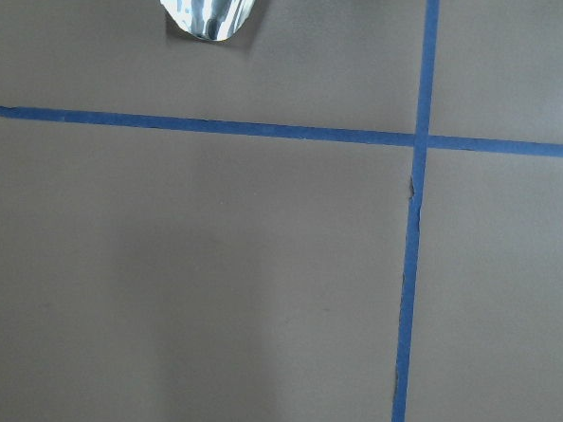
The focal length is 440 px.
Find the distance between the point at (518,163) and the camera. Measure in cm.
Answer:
Roughly 34.6 centimetres from the viewpoint.
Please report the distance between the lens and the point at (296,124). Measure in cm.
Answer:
Somewhere near 35.0 centimetres.
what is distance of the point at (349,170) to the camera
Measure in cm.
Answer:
The camera is 34.9 centimetres from the point at (349,170).
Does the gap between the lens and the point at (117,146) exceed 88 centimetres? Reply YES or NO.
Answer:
NO
